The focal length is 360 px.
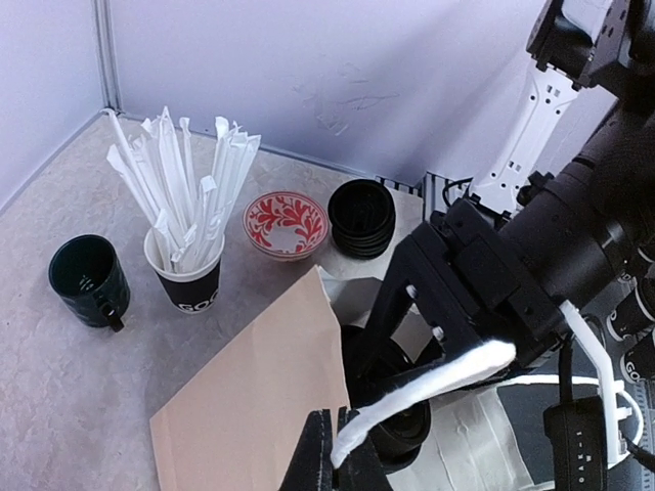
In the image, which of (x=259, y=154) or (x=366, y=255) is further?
(x=259, y=154)

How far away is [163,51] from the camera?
0.61m

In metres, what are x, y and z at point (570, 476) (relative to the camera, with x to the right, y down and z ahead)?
(0.096, 0.091, 0.100)

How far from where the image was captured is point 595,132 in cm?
54.0

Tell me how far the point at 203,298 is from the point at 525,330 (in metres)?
0.36

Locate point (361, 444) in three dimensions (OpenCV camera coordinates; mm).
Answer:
(8, 45, 73)

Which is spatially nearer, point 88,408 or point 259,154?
point 88,408

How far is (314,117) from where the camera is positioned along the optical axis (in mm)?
676

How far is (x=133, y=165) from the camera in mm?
299

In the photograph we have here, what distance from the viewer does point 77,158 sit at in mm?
563

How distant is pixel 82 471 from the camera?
27.7 cm

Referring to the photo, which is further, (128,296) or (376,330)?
(128,296)

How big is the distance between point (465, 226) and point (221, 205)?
0.839ft

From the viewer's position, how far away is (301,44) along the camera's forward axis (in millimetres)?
567

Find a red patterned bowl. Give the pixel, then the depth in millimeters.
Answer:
[286, 223], 530 millimeters

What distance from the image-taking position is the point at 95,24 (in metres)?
0.54

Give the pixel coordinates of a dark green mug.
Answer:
(90,281)

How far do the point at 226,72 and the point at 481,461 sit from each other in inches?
30.00

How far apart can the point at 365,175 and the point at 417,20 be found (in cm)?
33.7
